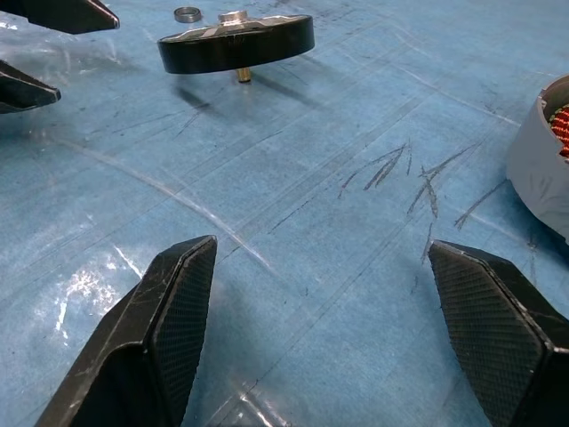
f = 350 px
> The surface at (376, 29) from the surface at (215, 381), distance, in centimeters? Return JSON.
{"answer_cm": 24.5}
> camera distance: the surface at (452, 76) less than the surface at (215, 381)? Return JSON.
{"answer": false}
> How far off is the surface at (376, 29) from whoever took this picture, in centimeters? Return JSON.
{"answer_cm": 24.6}
> Checking: how far is the surface at (219, 291) from my camera right now, in centimeters? Return JSON.
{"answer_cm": 11.8}
> In this image, is the surface at (550, 171) over 20 centimetres away from the camera? Return JSON.
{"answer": false}
